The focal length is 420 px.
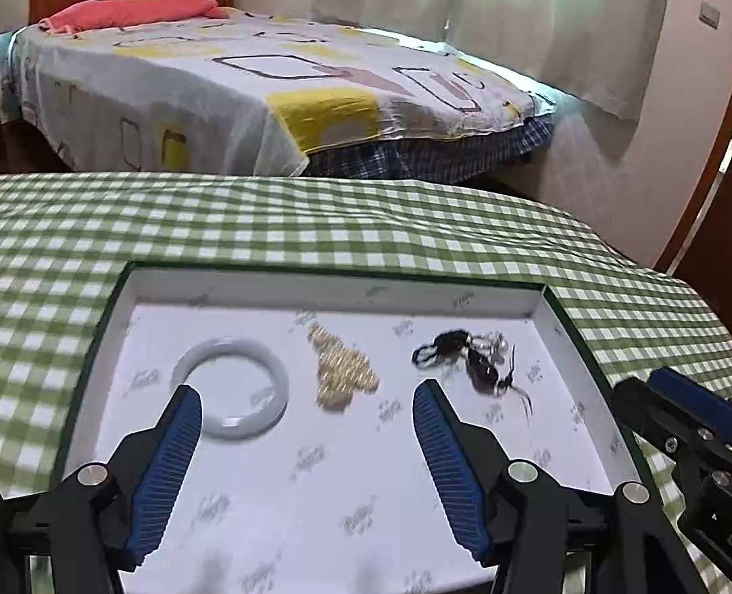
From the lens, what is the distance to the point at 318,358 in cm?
25.2

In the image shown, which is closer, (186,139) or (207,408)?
(207,408)

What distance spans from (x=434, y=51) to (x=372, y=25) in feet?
1.076

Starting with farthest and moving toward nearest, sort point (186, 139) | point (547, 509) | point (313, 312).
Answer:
point (186, 139) > point (313, 312) > point (547, 509)

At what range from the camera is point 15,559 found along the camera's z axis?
0.046 m

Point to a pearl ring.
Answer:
(472,360)

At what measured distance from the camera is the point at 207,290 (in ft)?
0.886

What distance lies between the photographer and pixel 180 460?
9.0 centimetres

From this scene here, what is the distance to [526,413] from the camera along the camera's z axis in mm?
266

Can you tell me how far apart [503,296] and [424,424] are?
0.239 metres

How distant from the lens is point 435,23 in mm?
1535

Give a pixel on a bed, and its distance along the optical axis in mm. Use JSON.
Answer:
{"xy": [270, 100], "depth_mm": 486}

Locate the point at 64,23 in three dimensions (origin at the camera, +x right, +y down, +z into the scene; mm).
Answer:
(-1300, -1245, 1180)

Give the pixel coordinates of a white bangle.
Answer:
(236,397)

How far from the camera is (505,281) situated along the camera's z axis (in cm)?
32.2

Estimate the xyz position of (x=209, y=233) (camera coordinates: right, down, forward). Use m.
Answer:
(-0.138, -0.057, 0.347)

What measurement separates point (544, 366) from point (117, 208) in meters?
0.405

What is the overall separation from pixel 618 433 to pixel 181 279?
12.56 inches

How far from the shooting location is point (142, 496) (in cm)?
6.7

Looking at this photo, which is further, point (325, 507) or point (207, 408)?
point (207, 408)
